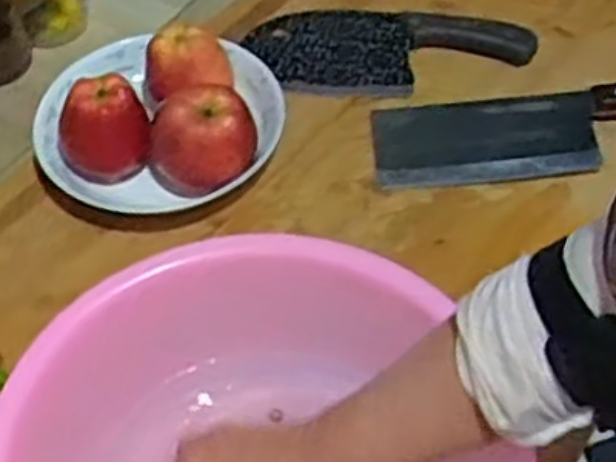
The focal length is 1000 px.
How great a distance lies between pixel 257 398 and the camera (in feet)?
2.008

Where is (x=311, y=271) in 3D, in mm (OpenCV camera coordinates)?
(2, 24, 596)

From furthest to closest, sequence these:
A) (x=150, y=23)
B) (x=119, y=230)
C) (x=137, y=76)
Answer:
(x=150, y=23)
(x=137, y=76)
(x=119, y=230)

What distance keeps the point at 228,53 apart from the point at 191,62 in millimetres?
52

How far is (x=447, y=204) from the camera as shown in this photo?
2.370 ft

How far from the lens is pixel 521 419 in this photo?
433 millimetres

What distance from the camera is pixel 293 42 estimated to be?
32.36 inches

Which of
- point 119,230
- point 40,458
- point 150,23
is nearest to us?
point 40,458

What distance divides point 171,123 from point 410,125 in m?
0.184

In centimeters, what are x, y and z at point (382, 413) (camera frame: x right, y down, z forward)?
(3.5, 8.6, 47.4)

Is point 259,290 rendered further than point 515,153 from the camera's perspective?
No

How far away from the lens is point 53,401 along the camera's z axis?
0.558m

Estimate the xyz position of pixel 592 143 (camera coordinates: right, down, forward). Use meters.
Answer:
(0.211, -0.065, 0.739)

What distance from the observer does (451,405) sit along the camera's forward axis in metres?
0.456

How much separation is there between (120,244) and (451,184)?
0.244 metres

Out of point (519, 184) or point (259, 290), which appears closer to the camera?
point (259, 290)

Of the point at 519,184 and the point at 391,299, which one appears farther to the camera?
the point at 519,184

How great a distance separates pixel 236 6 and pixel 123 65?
0.136 metres

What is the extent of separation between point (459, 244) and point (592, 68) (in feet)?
0.702

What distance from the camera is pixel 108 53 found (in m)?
0.793

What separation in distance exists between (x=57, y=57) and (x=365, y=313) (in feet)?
1.346

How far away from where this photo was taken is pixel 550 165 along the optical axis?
28.87 inches

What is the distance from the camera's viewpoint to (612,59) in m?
0.811
